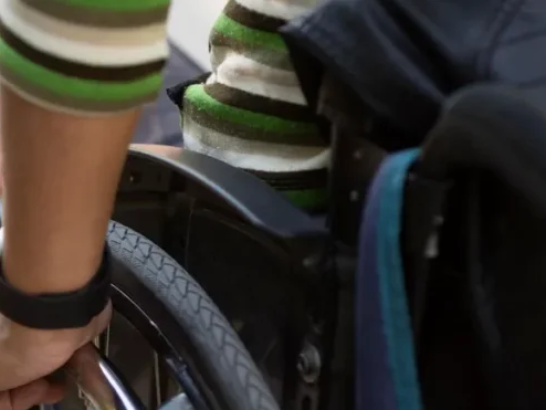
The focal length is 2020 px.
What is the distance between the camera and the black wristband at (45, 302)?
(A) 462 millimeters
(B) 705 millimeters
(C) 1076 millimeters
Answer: (C)
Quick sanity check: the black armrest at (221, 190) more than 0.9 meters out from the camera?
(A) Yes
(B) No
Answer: (A)
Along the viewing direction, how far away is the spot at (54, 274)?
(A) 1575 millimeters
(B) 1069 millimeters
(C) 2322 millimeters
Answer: (B)
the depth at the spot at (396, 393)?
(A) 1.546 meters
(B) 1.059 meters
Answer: (B)
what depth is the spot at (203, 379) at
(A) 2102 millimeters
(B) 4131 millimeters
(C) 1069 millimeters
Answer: (C)
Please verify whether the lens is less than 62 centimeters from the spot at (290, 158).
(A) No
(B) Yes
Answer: (A)
